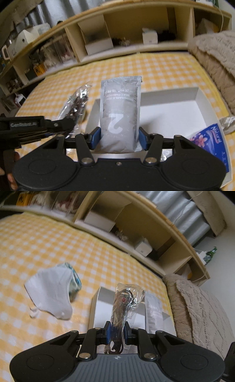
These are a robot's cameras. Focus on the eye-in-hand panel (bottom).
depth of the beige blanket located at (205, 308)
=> ~41.0 cm
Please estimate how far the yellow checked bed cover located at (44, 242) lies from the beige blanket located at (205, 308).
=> ~74.7 cm
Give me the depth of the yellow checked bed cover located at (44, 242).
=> ~28.3 cm
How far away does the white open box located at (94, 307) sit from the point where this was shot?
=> ~24.7 cm
